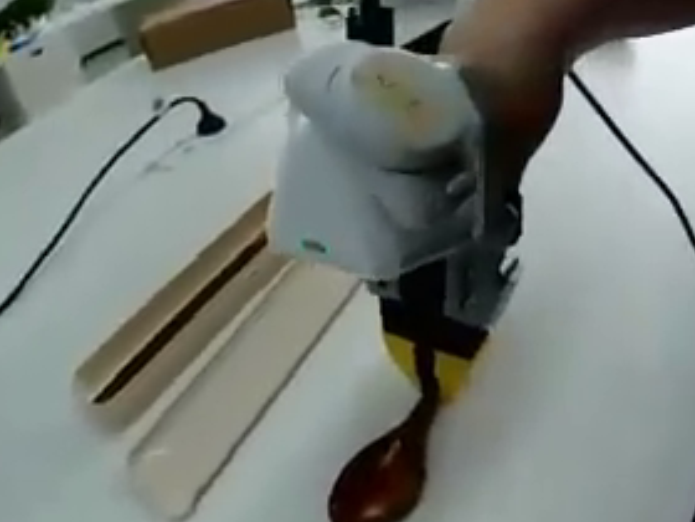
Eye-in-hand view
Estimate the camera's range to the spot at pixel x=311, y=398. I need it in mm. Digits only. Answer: 303
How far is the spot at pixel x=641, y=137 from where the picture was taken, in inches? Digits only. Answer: 18.8
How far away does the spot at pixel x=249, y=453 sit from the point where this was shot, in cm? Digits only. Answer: 28.0
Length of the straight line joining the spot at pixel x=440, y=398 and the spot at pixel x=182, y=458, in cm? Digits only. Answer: 15.4
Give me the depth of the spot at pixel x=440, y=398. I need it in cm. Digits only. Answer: 27.9
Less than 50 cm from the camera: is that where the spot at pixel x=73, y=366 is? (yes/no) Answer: Yes
